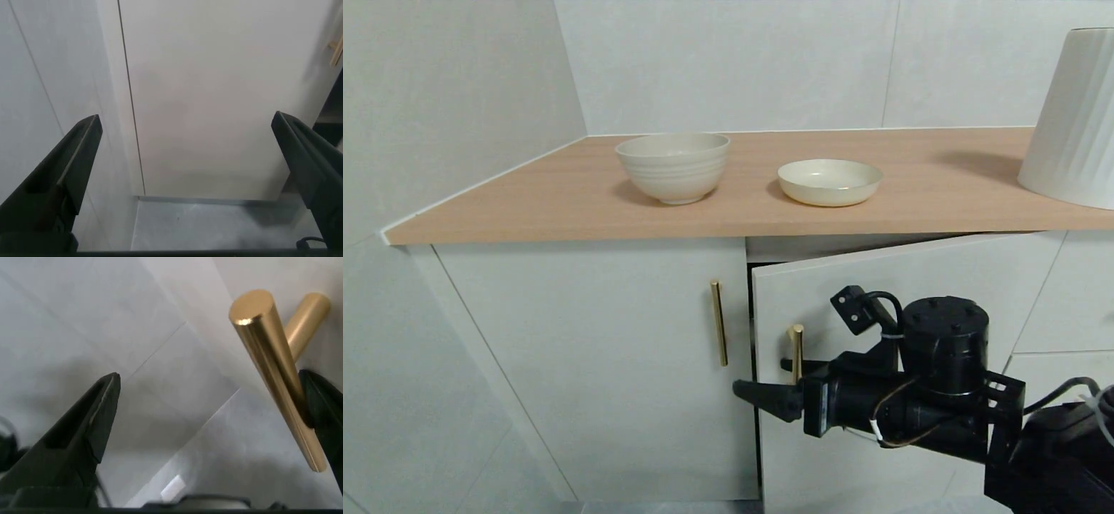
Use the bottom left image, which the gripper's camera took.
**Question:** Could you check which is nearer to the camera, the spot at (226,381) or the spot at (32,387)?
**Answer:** spot at (32,387)

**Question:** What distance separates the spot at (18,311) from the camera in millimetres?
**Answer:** 444

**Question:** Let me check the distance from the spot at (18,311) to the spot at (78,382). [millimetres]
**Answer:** 194

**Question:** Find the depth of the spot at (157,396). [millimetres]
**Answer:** 699

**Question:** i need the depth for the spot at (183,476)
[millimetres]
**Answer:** 829

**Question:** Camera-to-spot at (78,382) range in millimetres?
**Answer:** 581

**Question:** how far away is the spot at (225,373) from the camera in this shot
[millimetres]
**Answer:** 758

